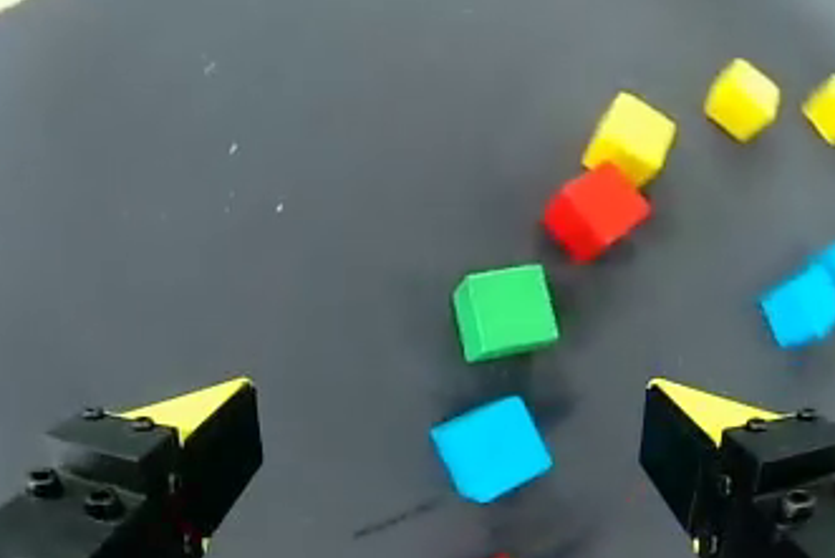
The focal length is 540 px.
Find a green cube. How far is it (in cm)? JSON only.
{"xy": [500, 306], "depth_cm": 18.8}
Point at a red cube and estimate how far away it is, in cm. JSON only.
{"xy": [596, 208], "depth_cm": 21.5}
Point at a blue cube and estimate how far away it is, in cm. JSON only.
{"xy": [490, 448], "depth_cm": 16.6}
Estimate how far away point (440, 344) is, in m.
0.207
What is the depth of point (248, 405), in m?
0.101
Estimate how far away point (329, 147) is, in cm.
23.3
